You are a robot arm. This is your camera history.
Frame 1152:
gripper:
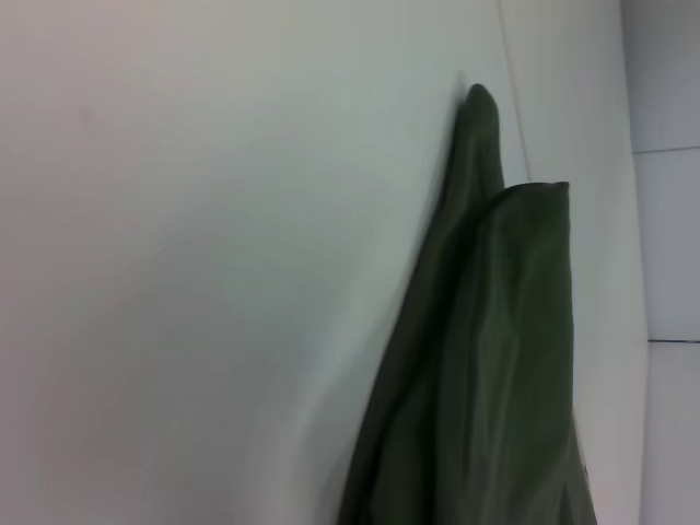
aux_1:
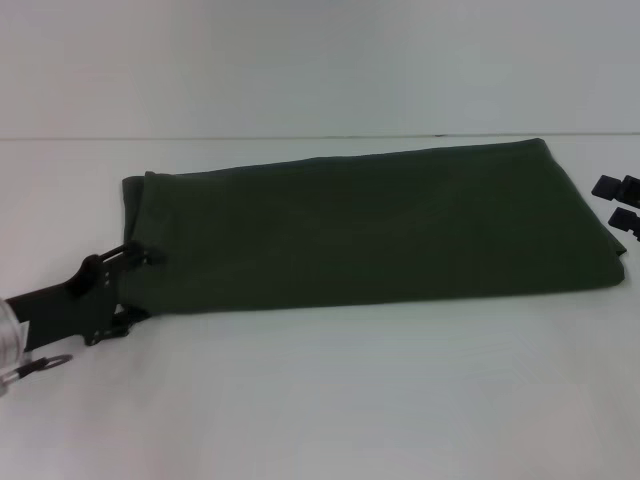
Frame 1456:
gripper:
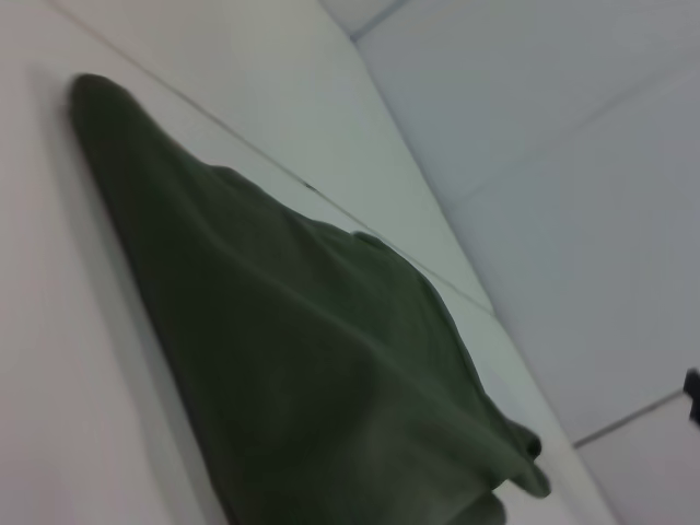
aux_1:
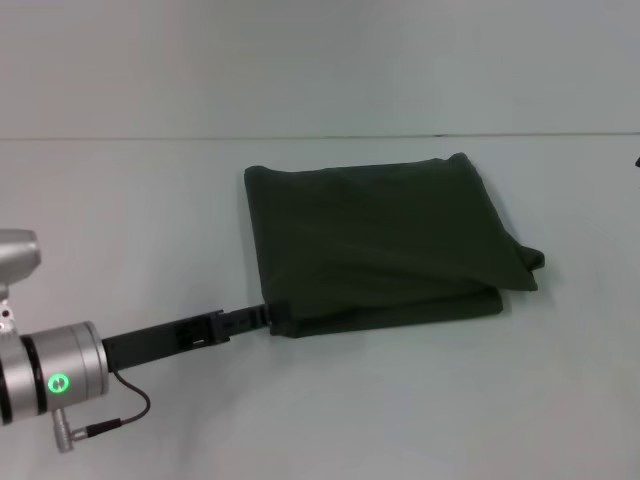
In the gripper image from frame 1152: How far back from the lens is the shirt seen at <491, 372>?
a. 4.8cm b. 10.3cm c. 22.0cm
c. 22.0cm
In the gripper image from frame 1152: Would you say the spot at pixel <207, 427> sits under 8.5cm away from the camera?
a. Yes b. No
b. No
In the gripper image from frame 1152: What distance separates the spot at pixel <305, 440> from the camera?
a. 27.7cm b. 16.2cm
b. 16.2cm
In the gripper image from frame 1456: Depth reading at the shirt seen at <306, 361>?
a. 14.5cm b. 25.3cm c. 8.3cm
b. 25.3cm
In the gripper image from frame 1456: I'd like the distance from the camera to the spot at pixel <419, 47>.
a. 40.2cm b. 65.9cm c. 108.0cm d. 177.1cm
c. 108.0cm
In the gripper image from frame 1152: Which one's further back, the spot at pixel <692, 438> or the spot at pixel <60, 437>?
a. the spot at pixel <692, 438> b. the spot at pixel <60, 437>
a. the spot at pixel <692, 438>
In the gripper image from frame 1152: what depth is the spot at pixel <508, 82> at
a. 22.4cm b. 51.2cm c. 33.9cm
c. 33.9cm
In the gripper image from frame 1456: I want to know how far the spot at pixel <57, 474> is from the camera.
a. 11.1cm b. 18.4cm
b. 18.4cm
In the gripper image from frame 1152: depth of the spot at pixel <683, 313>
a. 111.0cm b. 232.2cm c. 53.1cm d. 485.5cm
a. 111.0cm
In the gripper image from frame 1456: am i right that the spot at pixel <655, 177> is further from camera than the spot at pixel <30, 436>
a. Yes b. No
a. Yes
